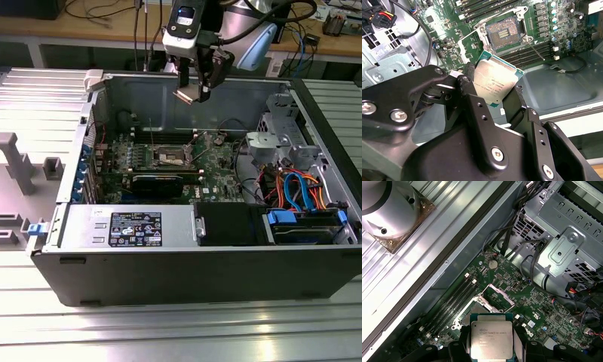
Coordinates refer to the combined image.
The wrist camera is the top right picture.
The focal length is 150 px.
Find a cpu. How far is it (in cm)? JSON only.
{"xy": [494, 80], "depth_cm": 14.6}
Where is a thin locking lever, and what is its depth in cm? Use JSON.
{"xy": [538, 53], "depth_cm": 30.8}
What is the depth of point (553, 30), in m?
0.281
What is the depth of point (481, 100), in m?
0.092
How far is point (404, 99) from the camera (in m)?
0.072
